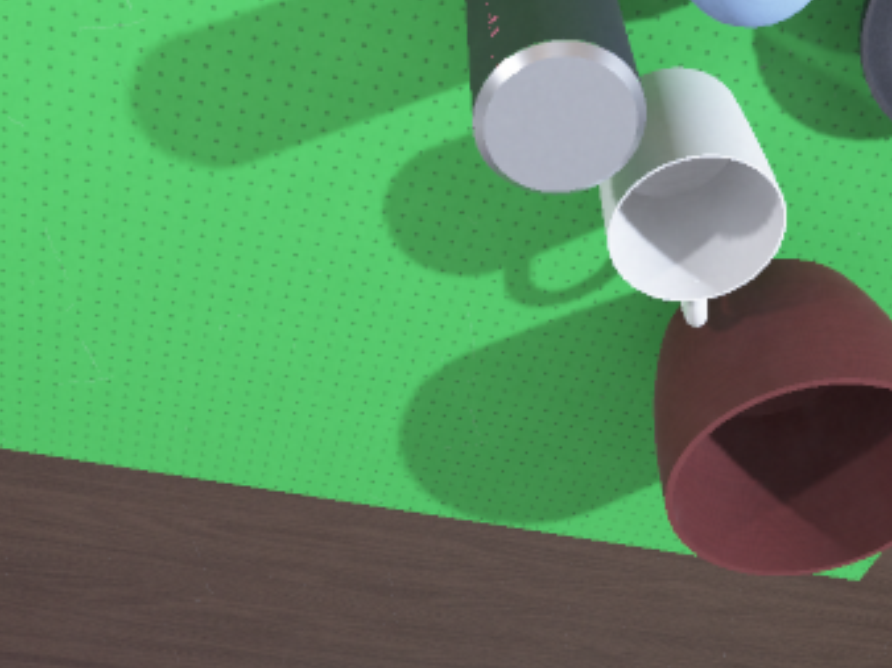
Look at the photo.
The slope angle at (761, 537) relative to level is 88 degrees.
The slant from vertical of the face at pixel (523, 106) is 90 degrees.
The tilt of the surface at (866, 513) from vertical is 2 degrees.
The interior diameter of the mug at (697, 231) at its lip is 7.8 centimeters.
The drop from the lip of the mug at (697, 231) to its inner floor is 8.1 centimeters.
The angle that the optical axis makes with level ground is 49 degrees.
